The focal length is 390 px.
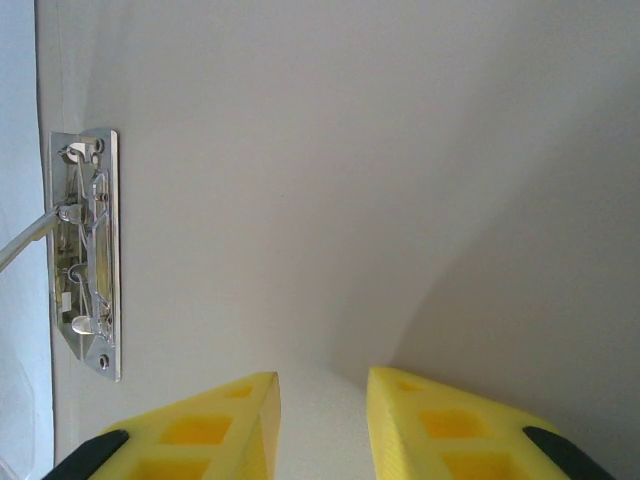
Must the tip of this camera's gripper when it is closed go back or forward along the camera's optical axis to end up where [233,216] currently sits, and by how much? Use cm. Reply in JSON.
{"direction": "forward", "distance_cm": 2.2}

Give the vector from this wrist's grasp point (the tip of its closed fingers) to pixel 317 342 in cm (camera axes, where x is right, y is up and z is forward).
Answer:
(-0.2, 0.9, 0.8)

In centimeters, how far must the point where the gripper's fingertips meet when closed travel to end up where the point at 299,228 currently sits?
4.0

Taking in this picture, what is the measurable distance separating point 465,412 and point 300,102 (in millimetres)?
79

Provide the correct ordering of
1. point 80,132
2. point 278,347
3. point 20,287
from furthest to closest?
point 20,287 > point 80,132 > point 278,347

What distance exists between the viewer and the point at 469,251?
7.8 centimetres

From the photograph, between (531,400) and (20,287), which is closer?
(531,400)

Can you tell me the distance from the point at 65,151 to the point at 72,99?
0.023m

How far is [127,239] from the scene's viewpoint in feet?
0.490

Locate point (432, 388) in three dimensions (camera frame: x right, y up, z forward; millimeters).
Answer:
(22, -30, 78)

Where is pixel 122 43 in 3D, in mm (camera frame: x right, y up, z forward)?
(-73, 73, 142)

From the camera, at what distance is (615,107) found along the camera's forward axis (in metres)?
0.063

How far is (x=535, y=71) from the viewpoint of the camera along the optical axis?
0.069m

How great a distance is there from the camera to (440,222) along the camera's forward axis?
0.081m

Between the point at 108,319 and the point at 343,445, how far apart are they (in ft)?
0.368

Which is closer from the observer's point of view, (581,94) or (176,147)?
(581,94)

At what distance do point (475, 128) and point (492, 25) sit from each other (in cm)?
1.9

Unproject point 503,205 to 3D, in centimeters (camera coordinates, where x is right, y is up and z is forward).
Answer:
(3.4, 0.7, 7.4)

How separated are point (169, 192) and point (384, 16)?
0.087 m

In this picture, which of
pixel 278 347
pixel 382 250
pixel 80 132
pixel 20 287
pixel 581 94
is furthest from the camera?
pixel 20 287

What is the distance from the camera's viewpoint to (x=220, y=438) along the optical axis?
0.069 meters

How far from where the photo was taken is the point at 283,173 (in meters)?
0.103

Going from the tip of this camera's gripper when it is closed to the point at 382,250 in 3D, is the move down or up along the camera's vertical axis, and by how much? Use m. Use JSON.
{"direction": "up", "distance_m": 0.033}

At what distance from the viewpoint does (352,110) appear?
0.091m

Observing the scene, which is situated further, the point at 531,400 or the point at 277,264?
the point at 277,264

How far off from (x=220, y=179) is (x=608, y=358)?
0.102m

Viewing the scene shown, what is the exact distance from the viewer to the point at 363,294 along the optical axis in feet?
0.302
